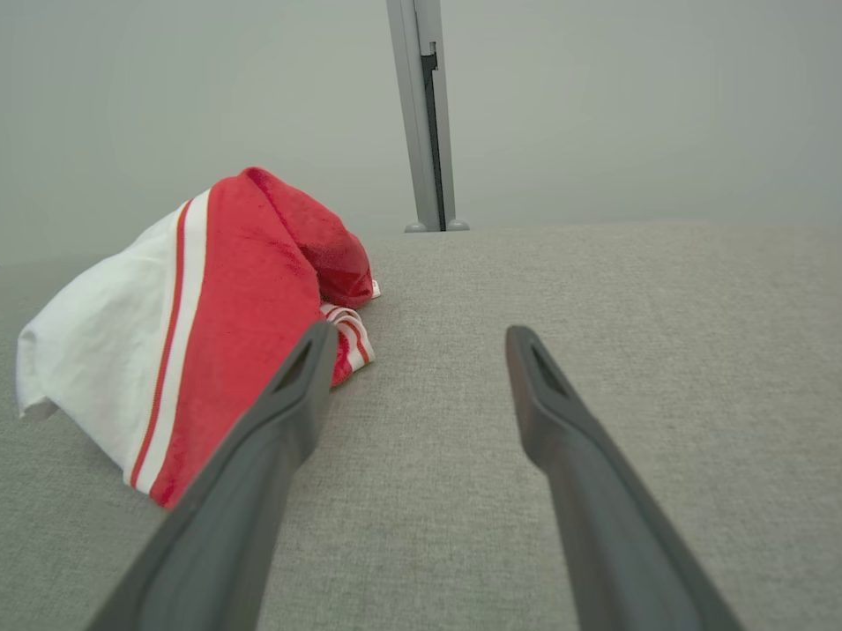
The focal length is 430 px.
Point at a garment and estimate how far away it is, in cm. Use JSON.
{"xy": [155, 346], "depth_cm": 19.4}
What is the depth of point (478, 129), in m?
0.626
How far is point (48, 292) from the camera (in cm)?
42.0
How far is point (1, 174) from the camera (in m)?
0.782
